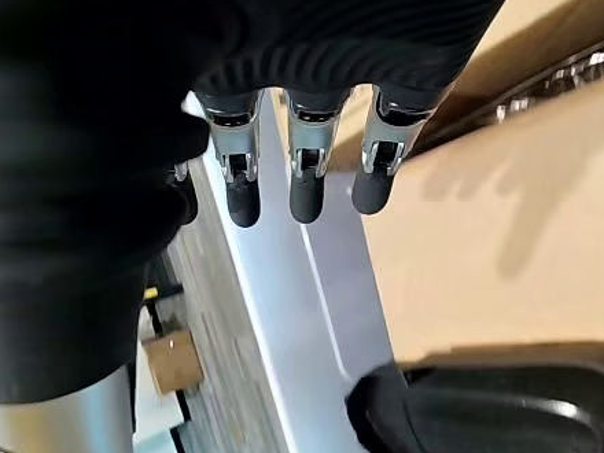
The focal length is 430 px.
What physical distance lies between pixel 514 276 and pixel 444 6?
28.0cm

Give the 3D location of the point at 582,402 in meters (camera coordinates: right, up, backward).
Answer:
(0.184, -0.116, -0.279)

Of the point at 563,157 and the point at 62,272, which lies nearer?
the point at 62,272

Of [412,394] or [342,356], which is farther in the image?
[342,356]

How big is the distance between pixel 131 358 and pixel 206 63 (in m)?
0.05

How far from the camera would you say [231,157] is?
153 mm

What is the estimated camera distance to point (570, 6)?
0.774 feet

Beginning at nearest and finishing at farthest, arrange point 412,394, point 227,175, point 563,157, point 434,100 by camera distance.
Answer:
point 434,100 → point 227,175 → point 563,157 → point 412,394

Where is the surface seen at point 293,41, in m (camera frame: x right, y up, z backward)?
(-0.002, 0.029, -0.076)

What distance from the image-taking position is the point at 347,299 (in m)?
0.50

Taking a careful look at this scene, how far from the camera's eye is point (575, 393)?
0.923 feet

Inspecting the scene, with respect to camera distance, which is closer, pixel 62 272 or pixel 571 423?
pixel 62 272

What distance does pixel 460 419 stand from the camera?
1.188 ft

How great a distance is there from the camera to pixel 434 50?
0.284ft

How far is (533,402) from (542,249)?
0.369 feet

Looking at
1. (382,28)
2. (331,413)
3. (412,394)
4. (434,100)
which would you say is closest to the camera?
(382,28)

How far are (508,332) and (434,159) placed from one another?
144mm

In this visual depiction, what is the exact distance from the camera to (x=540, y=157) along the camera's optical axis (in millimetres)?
289

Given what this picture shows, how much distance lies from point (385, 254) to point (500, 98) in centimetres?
15.3

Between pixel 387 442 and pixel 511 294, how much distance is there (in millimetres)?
228

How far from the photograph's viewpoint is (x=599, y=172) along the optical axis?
264mm

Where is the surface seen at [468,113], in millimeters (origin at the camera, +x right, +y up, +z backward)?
(129, 86, -360)

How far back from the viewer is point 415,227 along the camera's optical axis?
1.237ft
